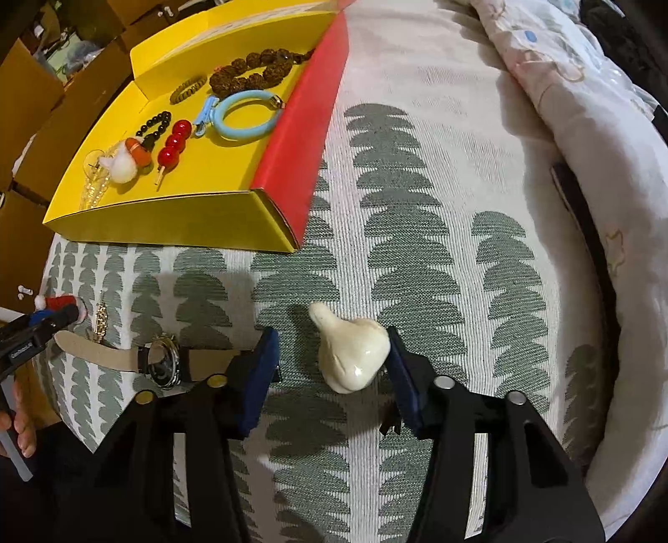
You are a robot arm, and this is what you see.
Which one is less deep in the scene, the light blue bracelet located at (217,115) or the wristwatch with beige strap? wristwatch with beige strap
